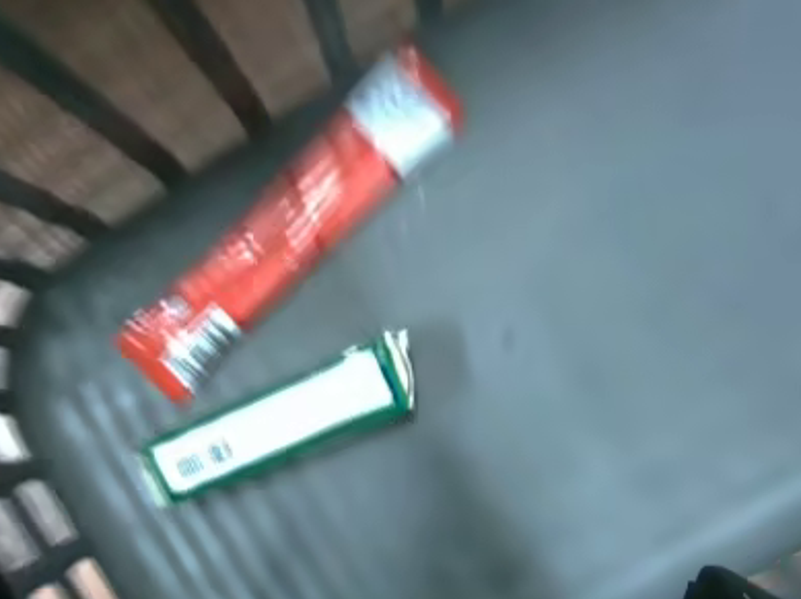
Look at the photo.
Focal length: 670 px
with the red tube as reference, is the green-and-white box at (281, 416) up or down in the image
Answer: down
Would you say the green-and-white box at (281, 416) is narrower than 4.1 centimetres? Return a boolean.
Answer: true
